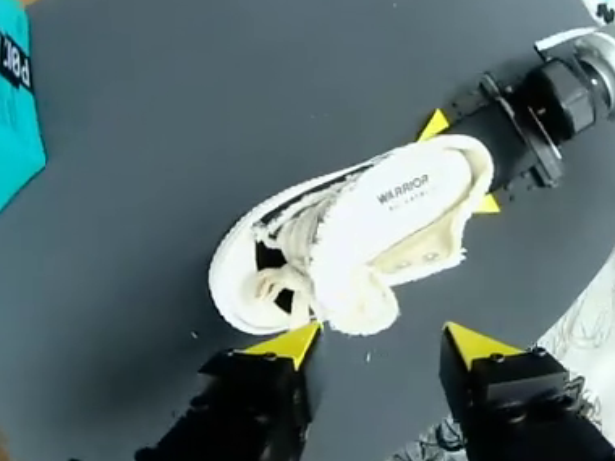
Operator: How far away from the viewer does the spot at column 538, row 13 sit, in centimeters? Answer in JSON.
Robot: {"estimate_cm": 34.2}
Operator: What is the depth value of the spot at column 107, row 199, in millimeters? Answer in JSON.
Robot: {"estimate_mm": 286}
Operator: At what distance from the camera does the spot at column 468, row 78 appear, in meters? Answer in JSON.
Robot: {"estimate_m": 0.323}
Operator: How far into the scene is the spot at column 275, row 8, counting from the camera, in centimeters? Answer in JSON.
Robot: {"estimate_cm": 30.4}
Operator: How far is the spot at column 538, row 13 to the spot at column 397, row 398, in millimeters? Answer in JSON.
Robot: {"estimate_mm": 550}
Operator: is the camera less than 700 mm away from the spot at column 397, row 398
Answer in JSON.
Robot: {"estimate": true}
